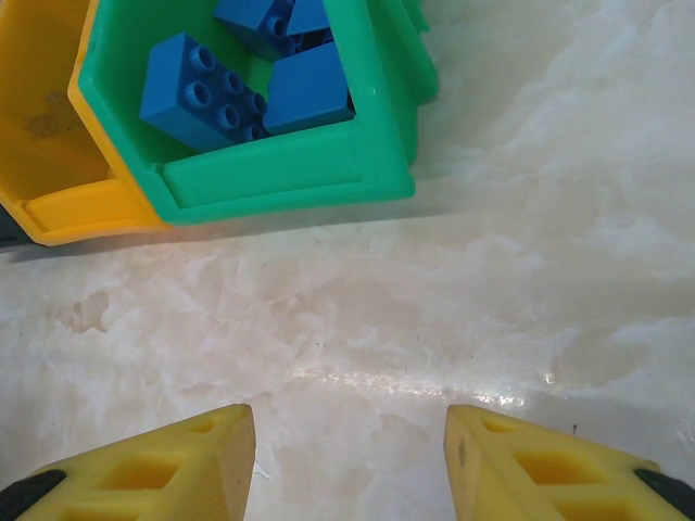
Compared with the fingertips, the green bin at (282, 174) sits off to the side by 1 in left.
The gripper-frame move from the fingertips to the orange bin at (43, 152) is 7 in left, 1 in up and 7 in forward.
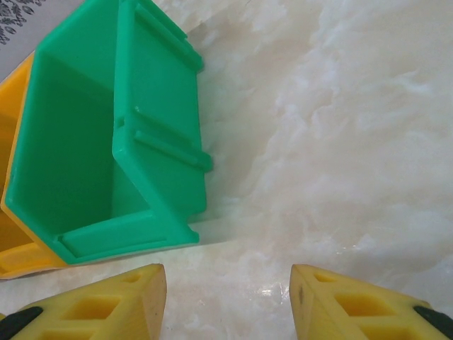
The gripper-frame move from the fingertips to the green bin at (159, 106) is 2 in left, 1 in up and 4 in forward.
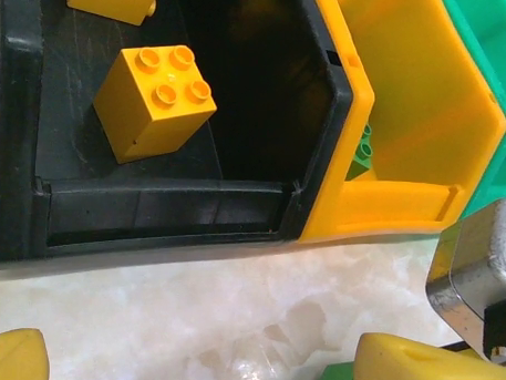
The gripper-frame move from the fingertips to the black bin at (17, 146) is 2 in left, 1 in up and 1 in forward.
